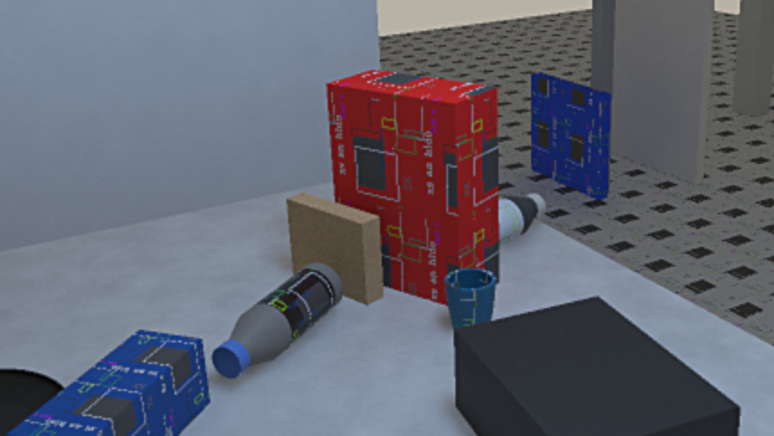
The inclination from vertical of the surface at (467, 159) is 0 degrees.
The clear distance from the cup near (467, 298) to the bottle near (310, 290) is 0.108 meters.
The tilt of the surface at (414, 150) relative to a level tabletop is 90 degrees.
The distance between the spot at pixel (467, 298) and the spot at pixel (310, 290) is 0.148 meters.
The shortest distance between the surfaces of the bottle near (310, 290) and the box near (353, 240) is 0.022 meters.
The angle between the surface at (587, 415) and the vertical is 90 degrees.
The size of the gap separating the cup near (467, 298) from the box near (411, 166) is 0.014 meters.
